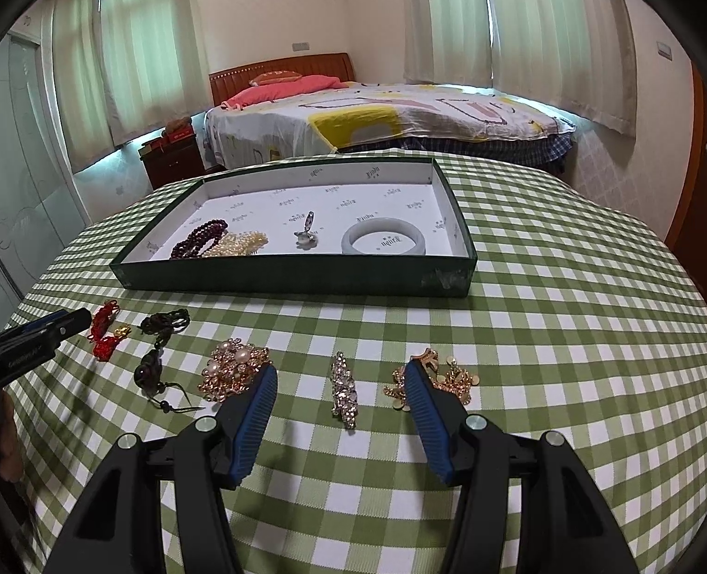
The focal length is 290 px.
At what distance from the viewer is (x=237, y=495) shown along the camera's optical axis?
0.329ft

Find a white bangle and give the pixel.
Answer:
[383,242]

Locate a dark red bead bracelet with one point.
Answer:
[200, 237]

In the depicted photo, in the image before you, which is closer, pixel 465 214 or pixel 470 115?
pixel 465 214

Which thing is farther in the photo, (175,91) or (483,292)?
(175,91)

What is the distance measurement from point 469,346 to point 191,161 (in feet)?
7.407

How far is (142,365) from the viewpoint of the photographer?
14.3 cm

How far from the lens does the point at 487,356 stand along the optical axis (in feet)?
0.498

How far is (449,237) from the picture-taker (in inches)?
9.34

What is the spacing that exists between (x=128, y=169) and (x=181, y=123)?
65.1cm

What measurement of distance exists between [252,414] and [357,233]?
19.0 cm

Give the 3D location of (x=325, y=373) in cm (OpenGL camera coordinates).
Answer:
(-1.5, -4.9, -15.4)

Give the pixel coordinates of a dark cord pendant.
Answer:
(161,340)

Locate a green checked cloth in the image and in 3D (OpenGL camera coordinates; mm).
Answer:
(557,328), at (143, -27, -159)

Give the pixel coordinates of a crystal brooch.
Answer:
(344,390)

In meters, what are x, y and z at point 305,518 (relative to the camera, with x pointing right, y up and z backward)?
(-0.020, -0.102, -0.094)

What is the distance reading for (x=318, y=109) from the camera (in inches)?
23.19

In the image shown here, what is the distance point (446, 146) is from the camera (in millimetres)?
681

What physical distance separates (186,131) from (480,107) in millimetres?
1937

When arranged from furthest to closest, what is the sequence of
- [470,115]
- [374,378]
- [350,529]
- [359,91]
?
[359,91]
[470,115]
[374,378]
[350,529]

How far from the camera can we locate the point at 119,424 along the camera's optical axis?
12.3cm

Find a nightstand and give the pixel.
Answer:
(172, 159)

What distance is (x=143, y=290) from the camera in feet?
0.745
